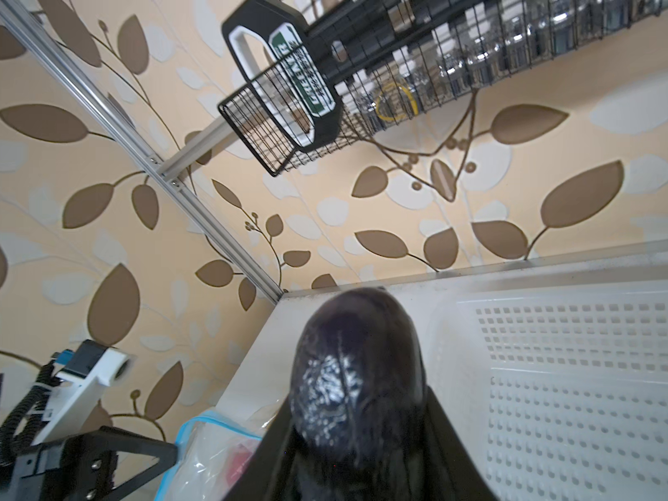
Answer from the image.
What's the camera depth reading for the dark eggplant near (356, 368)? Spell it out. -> Seven centimetres.
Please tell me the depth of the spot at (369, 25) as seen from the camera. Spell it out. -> Twenty-one centimetres.
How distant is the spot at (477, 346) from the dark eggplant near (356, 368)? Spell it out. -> Thirty-six centimetres.
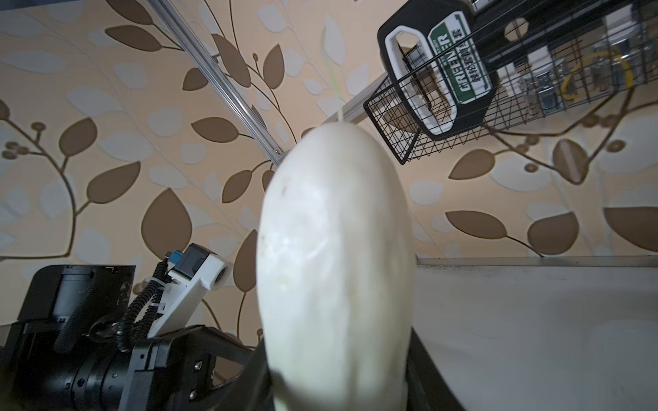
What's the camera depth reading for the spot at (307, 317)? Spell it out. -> Six centimetres.
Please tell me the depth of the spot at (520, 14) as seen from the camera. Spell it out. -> Seventeen centimetres.
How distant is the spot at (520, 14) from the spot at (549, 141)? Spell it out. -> Twenty-five centimetres.
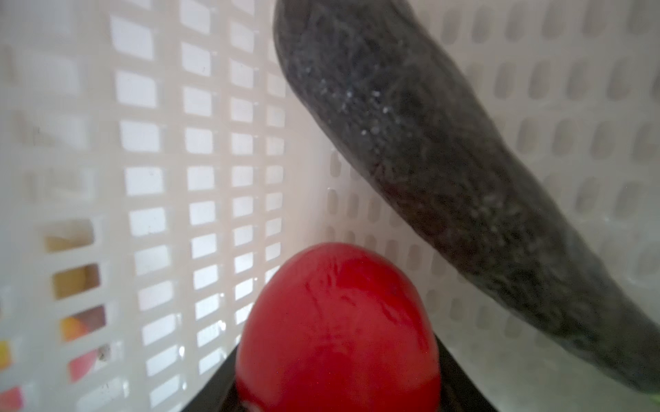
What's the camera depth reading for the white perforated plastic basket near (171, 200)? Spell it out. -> Seven centimetres.
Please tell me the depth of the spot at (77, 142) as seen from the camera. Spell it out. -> Five centimetres.
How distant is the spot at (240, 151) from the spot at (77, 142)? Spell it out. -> Four centimetres.
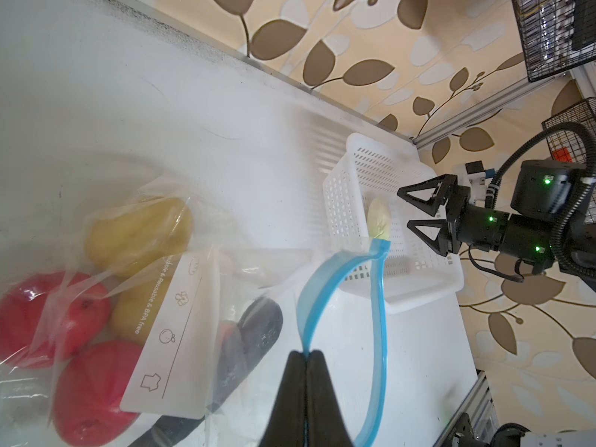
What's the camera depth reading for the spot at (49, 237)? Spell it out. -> Twenty-two centimetres.
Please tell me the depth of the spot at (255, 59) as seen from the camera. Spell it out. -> Forty-seven centimetres.
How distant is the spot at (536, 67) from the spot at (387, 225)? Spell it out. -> Thirty-four centimetres.
